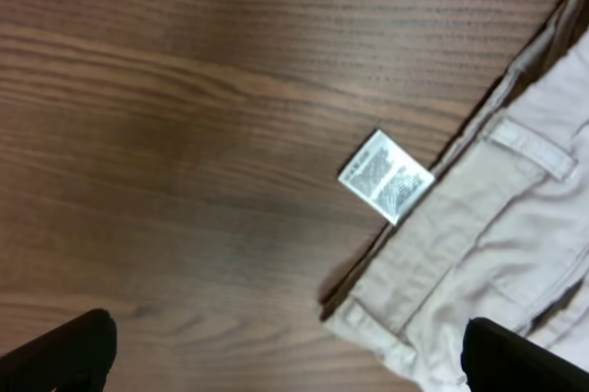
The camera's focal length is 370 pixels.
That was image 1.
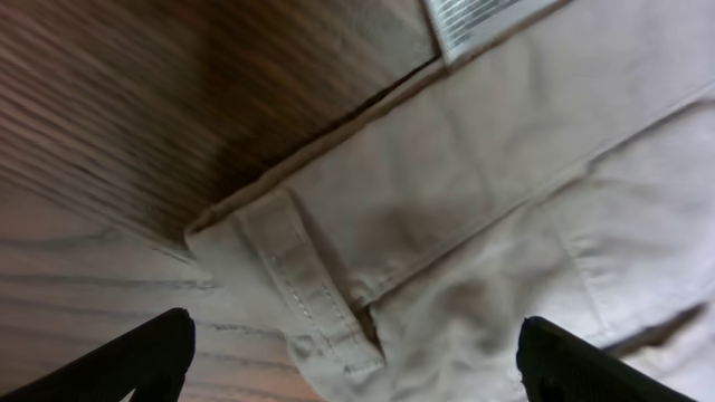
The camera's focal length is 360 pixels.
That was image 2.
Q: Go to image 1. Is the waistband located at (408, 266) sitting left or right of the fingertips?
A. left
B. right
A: B
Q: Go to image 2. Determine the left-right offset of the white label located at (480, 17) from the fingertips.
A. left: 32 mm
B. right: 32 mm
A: B
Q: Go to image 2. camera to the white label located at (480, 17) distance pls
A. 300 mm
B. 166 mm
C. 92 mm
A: C
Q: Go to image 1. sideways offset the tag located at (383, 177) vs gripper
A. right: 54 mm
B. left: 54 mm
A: A
